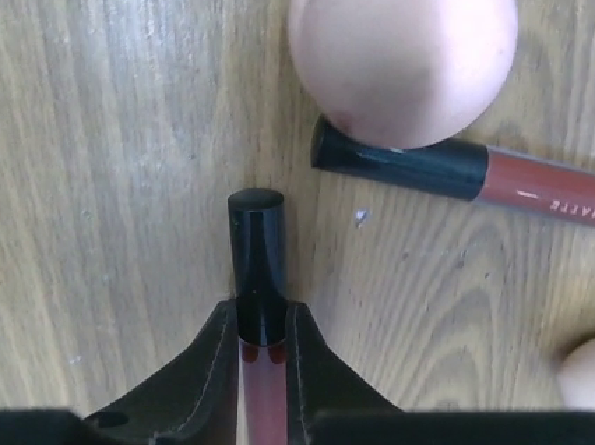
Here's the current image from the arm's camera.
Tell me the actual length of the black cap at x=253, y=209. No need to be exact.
4 cm
